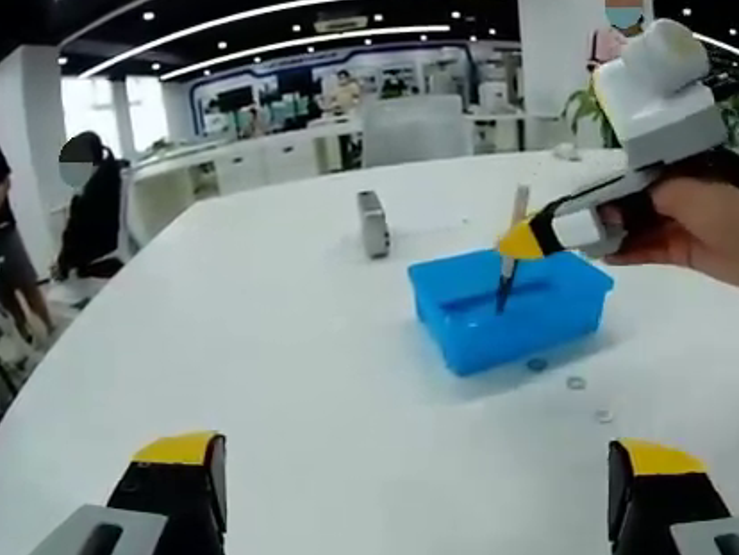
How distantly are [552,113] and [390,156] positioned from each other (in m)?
2.17

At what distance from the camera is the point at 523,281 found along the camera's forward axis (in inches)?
15.99

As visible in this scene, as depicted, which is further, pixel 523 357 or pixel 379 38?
pixel 379 38

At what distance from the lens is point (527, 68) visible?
3015 mm

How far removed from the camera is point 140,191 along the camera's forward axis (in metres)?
2.65

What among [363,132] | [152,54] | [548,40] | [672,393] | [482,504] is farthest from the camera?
[152,54]

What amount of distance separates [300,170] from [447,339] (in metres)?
2.49

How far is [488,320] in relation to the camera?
0.928 feet

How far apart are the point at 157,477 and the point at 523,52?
12.988ft

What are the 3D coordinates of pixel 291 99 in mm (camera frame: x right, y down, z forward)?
(-1120, -2394, 4671)

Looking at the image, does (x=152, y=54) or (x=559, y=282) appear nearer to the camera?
(x=559, y=282)

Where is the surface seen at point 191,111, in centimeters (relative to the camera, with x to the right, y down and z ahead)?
(-275.6, -241.3, 485.2)

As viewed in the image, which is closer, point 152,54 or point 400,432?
point 400,432

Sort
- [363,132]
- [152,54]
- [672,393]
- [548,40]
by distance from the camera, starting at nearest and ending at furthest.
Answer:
[672,393]
[363,132]
[548,40]
[152,54]

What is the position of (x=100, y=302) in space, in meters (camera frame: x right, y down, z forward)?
(-0.484, 0.051, 0.551)

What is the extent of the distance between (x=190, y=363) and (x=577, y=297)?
395 millimetres

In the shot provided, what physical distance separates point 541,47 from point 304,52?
10.327 ft

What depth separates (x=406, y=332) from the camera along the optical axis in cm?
37.5

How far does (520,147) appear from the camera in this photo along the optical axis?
139.79 inches

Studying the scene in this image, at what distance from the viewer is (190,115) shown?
4870 millimetres

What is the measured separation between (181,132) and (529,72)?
15.788 feet

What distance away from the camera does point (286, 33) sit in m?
4.33

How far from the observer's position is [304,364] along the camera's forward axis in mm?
353
